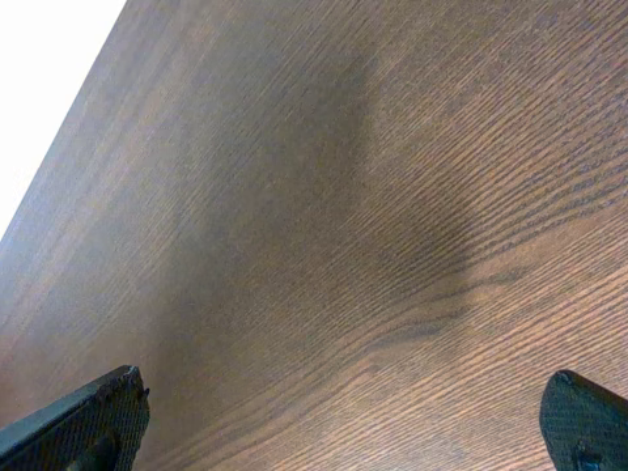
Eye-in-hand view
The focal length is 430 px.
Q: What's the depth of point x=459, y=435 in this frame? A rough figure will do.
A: 21 centimeters
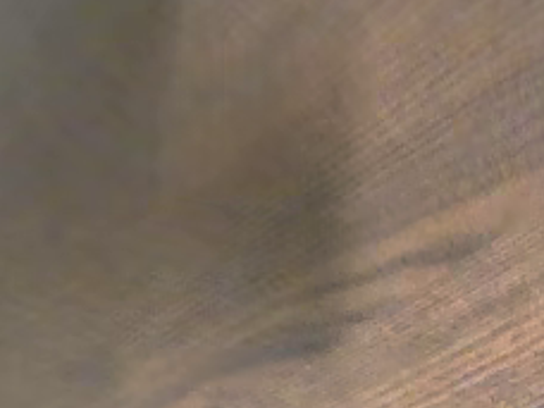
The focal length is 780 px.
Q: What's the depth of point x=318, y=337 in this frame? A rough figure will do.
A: 24 centimeters
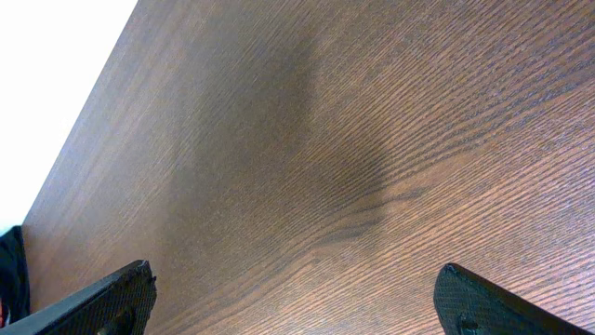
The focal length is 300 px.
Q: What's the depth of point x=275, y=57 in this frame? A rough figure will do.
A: 27 centimeters
